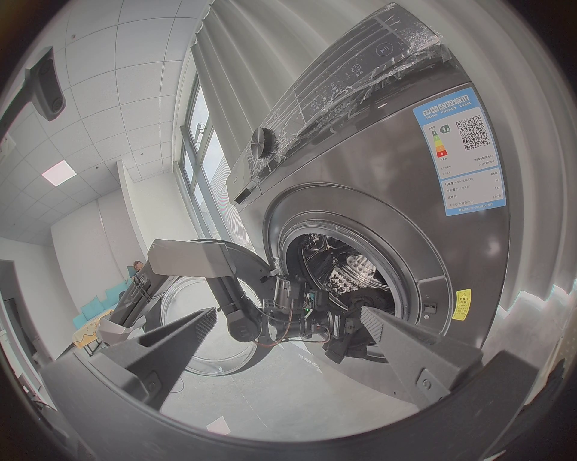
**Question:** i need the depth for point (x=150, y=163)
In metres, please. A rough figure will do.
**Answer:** 2.5 meters

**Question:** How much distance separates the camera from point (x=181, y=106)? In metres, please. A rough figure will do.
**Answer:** 1.8 meters

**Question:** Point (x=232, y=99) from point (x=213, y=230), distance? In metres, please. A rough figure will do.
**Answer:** 2.8 meters

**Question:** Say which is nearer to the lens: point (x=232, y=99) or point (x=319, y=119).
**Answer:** point (x=319, y=119)

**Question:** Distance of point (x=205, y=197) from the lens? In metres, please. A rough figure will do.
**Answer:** 2.5 meters

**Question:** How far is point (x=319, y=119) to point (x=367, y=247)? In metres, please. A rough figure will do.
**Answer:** 0.2 meters

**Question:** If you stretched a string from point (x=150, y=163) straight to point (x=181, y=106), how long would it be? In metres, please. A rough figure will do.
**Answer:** 1.6 meters

